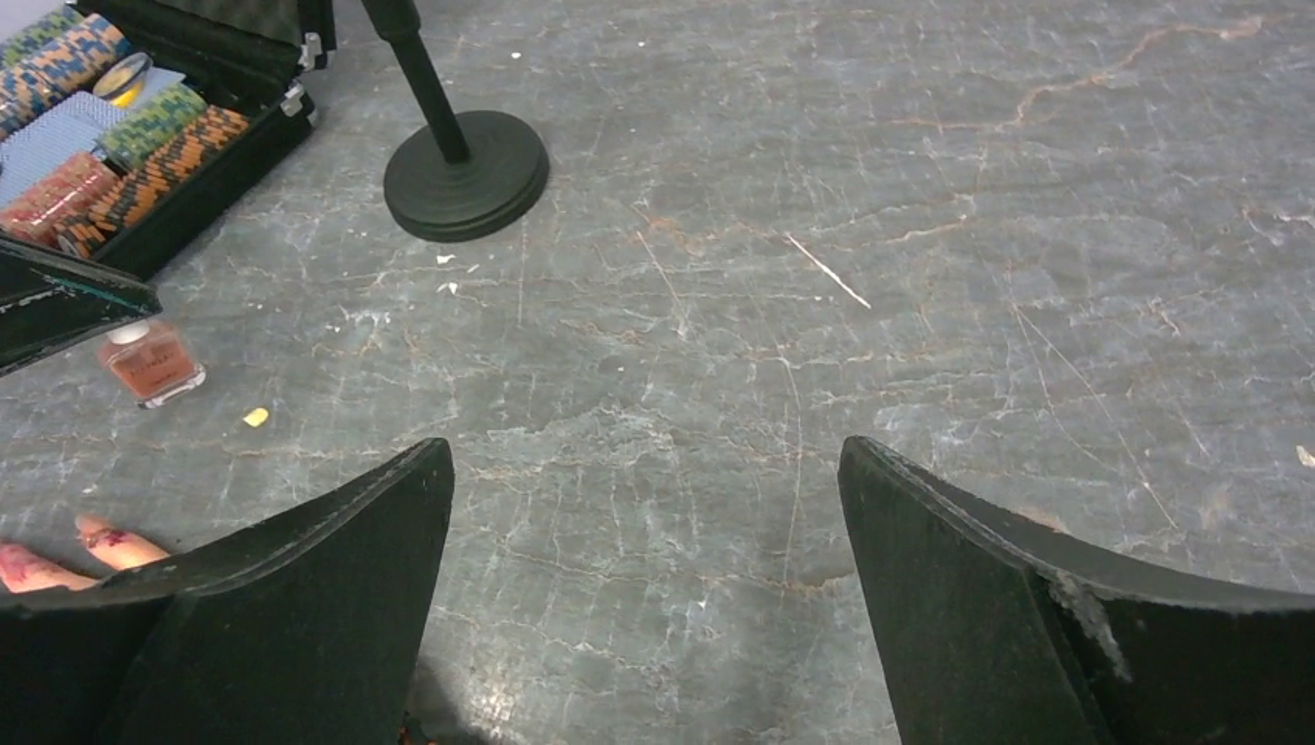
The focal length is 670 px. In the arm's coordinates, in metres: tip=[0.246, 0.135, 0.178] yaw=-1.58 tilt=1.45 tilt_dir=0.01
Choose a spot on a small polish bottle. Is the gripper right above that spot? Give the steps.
Small polish bottle: pixel (143, 356)
Spot straight below the gripper: (697, 618)
Error right in the picture ≈ -0.260 m
Error up in the picture ≈ 0.113 m
Picture right, in the arm's axes = (cos(yaw), sin(yaw)) = (cos(-1.58), sin(-1.58)) = (-0.009, -1.000)
Picture up, in the arm's axes = (-sin(yaw), cos(yaw)) = (1.000, -0.009)
Move = error right × picture right + error up × picture up = -0.260 × (-0.009, -1.000) + 0.113 × (1.000, -0.009) = (0.115, 0.259) m
Goal = tip + move = (0.246, 0.135) + (0.115, 0.259) = (0.361, 0.394) m
Distance to move = √(0.115² + 0.259²) = 0.283 m
Lined up (within 0.02 m)? 0.283 ≥ 0.02, so no
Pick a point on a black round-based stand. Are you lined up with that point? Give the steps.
Black round-based stand: pixel (467, 166)
Spot straight below the gripper: (697, 618)
Error right in the picture ≈ -0.137 m
Error up in the picture ≈ 0.276 m
Picture right, in the arm's axes = (cos(yaw), sin(yaw)) = (cos(-1.58), sin(-1.58)) = (-0.009, -1.000)
Picture up, in the arm's axes = (-sin(yaw), cos(yaw)) = (1.000, -0.009)
Move = error right × picture right + error up × picture up = -0.137 × (-0.009, -1.000) + 0.276 × (1.000, -0.009) = (0.277, 0.135) m
Goal = tip + move = (0.246, 0.135) + (0.277, 0.135) = (0.523, 0.270) m
Distance to move = √(0.277² + 0.135²) = 0.308 m
Lined up (within 0.02 m)? 0.308 ≥ 0.02, so no
